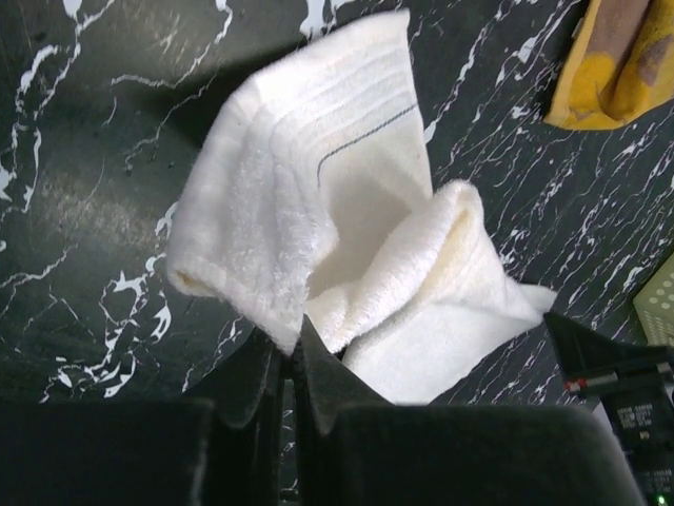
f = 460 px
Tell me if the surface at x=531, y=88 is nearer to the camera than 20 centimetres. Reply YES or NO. NO.
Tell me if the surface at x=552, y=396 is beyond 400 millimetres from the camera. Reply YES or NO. YES.
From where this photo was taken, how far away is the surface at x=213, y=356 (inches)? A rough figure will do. ~13 inches.
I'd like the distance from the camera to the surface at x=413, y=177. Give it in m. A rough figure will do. ~0.34 metres.
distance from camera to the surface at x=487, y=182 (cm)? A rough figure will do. ~41 centimetres.
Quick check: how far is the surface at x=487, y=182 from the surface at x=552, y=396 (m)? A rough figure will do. ~0.45 metres.
